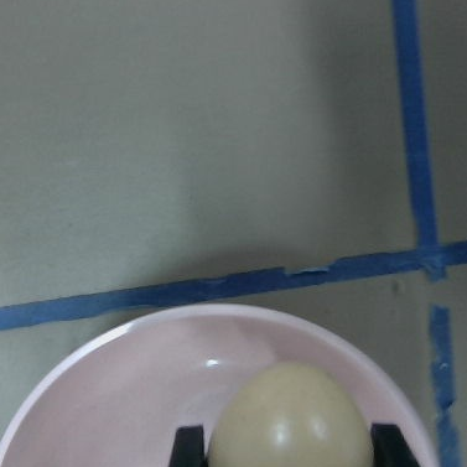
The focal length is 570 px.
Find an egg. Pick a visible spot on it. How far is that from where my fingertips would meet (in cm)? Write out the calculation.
Where the fingertips would meet: at (285, 461), depth ≈ 16.0 cm
Egg: at (291, 445), depth ≈ 13.9 cm
Forward = object depth − fingertip depth = 13.9 − 16.0 = -2.1 cm
Right of the fingertips ≈ 0.0 cm
Down from the fingertips ≈ -1.2 cm
Total distance = √(forward² + right² + down²) = √((-2.1)² + 0.0² + (-1.2)²) = 2.4 cm
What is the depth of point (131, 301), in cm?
24.5
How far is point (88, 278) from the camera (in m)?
0.24
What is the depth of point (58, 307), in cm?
24.5
